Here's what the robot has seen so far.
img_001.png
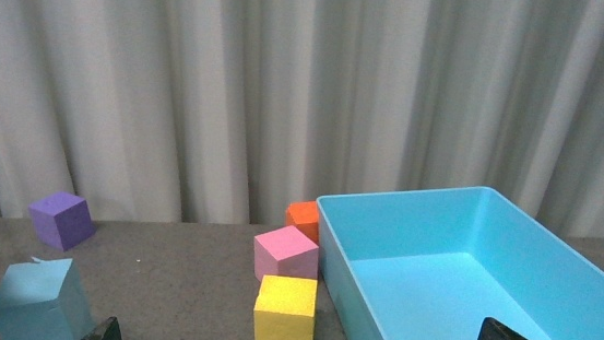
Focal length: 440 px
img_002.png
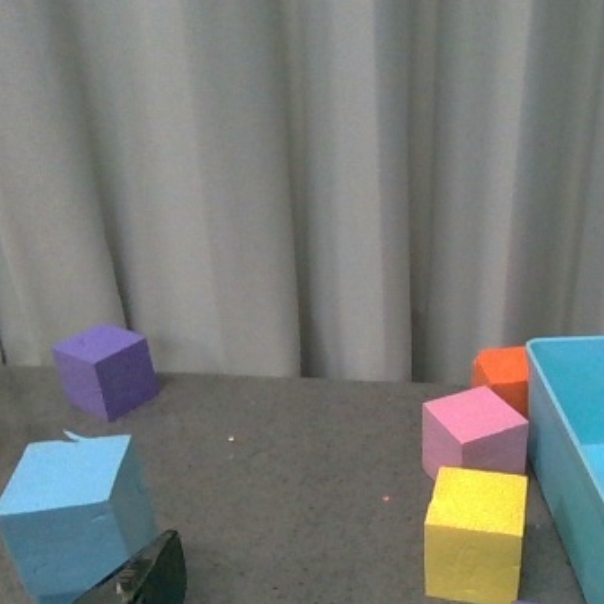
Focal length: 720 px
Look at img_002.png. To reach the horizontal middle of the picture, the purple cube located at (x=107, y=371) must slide right.
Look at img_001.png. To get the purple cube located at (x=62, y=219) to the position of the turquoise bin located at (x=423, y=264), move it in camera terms 50.6 cm right, 6.1 cm down and 2.2 cm back.
